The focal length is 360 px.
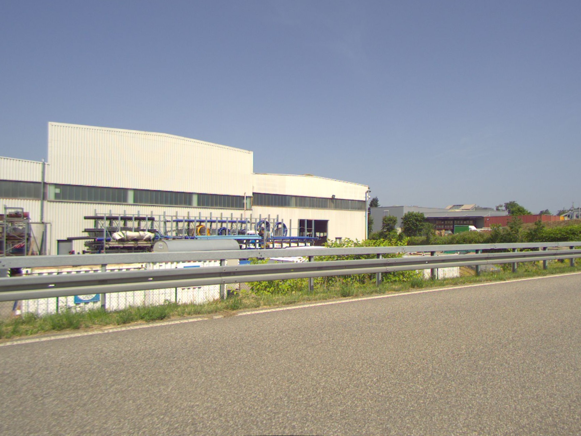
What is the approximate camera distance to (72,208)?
31.9m

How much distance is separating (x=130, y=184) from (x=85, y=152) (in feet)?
15.2

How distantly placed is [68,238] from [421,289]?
109ft

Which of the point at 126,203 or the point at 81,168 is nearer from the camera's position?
the point at 81,168

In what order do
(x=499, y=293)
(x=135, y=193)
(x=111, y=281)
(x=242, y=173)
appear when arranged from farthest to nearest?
(x=242, y=173) → (x=135, y=193) → (x=499, y=293) → (x=111, y=281)

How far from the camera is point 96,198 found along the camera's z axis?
33037 millimetres

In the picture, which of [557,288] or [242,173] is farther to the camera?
[242,173]

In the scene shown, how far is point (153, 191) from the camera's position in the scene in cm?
3604

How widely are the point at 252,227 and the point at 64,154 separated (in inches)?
714

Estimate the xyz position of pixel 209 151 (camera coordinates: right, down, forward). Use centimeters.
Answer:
(-896, -704, 3951)

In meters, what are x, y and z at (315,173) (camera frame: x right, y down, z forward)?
(3.33, -5.76, 48.14)

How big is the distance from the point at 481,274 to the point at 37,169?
3441 centimetres

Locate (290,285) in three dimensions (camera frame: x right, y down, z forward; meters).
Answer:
(0.00, 1.69, 9.33)

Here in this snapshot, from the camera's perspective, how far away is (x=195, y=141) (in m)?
38.6

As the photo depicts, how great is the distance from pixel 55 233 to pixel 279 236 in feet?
69.5

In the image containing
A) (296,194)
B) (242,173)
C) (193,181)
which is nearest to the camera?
(193,181)

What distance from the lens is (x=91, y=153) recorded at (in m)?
32.8

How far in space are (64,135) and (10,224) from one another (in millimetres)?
10504

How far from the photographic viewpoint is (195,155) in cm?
3857

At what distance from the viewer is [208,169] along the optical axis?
39398 millimetres

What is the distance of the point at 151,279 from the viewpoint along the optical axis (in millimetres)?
5683

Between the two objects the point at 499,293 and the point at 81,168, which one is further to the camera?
the point at 81,168

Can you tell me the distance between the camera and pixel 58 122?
31.5 meters
